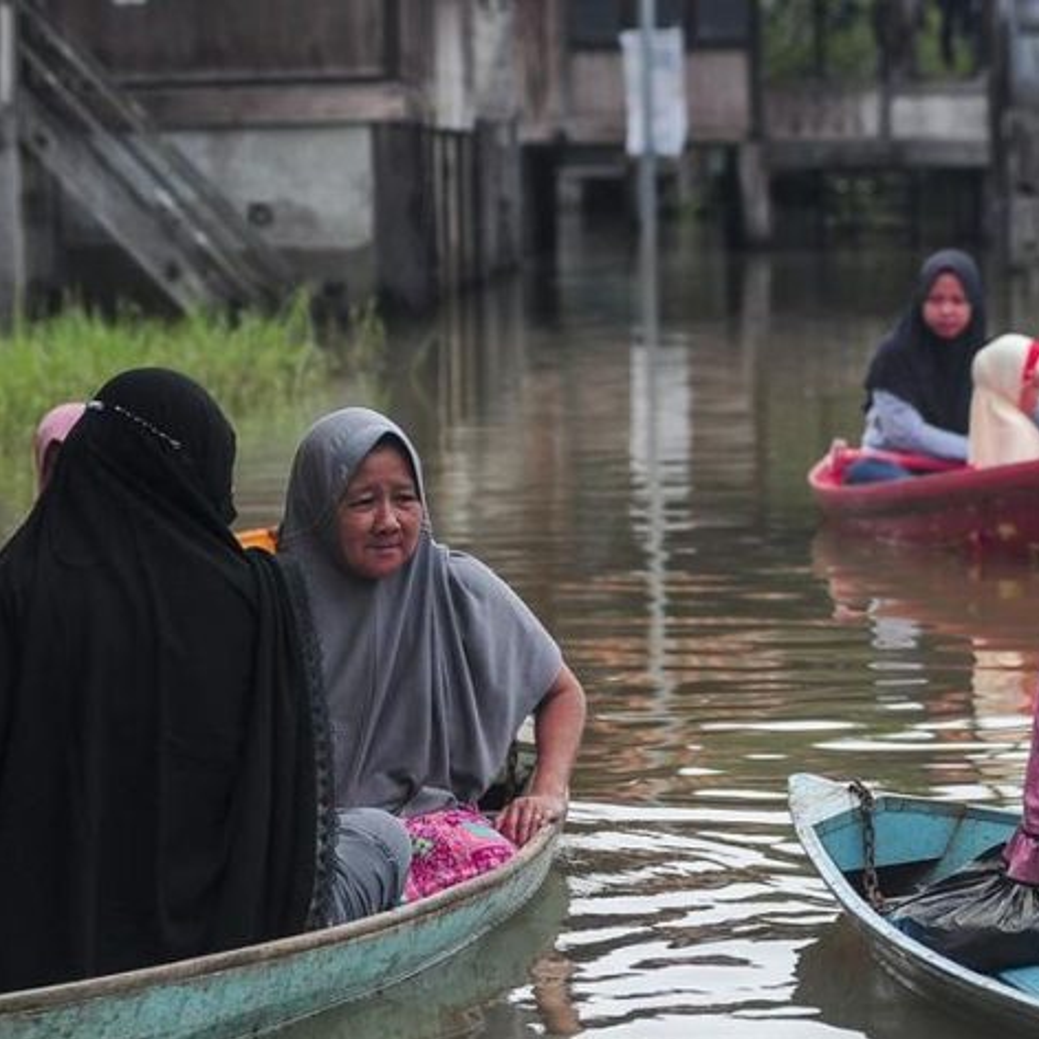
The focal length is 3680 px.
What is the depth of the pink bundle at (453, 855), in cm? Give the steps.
Opposite edges: (404, 892), (516, 846)
True size ~ 25.9 cm
Apparent size = sqrt((516 - 404)**2 + (892 - 846)**2) = 121 px
Distance = focal length * true size / apparent size = 3680 * 25.9 / 121 = 787.7 cm
